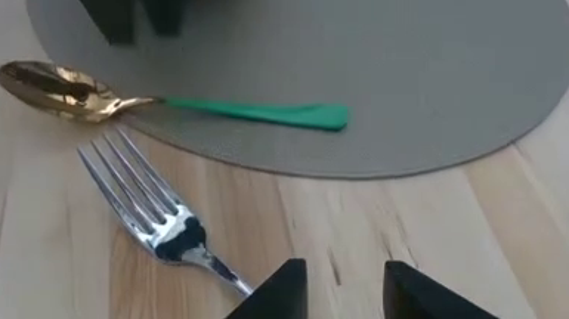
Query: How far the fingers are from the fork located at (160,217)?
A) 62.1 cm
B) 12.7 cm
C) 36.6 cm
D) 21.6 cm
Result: B
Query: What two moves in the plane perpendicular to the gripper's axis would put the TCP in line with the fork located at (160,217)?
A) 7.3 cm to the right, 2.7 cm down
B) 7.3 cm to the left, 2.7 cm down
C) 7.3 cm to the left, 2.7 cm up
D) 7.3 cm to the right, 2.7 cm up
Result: B
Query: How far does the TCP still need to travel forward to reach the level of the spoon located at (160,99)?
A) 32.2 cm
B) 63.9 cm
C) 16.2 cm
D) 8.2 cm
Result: C
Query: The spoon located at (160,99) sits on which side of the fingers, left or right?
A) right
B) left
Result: B
